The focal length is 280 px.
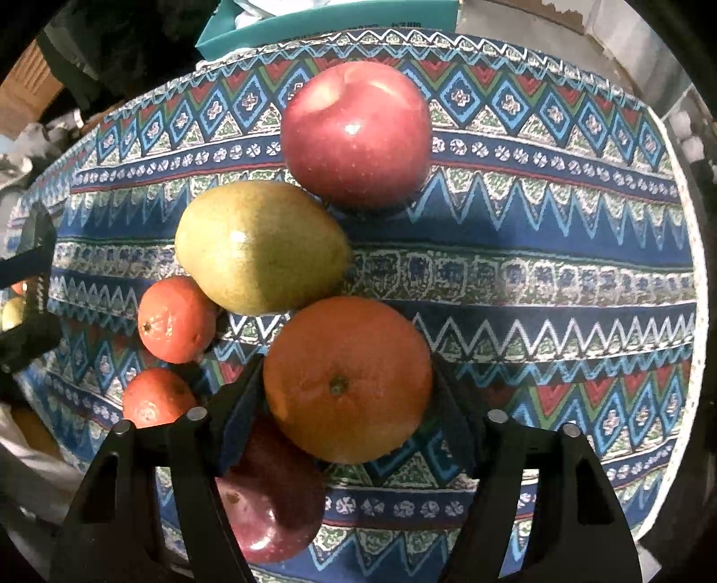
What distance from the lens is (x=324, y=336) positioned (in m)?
0.090

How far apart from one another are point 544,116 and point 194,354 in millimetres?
263

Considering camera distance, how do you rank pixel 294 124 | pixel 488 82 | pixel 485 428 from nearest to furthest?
pixel 485 428
pixel 294 124
pixel 488 82

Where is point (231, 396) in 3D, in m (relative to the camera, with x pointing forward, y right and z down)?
(0.082, -0.038, 0.035)

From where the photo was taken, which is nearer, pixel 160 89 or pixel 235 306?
pixel 235 306

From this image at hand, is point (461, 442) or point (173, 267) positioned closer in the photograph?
point (461, 442)

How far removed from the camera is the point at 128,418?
0.105 meters

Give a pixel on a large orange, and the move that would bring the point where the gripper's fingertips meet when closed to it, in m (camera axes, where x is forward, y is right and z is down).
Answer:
(347, 379), offset (-0.048, -0.001, -0.009)

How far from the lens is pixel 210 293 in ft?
0.349

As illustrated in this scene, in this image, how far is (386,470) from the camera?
0.120 m

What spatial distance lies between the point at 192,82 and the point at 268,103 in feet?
0.300

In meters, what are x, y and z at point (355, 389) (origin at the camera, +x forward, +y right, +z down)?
(0.080, 0.002, 0.030)

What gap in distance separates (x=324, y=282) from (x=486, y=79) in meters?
0.176

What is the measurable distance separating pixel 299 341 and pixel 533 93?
0.217m

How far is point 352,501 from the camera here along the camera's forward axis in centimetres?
11.5

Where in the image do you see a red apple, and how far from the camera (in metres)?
[356,134], 0.088 metres

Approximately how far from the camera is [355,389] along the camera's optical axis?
0.080 metres

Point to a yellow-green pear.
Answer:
(262, 246)

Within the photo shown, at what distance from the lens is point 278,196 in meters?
0.100

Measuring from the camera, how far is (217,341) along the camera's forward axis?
0.148 metres
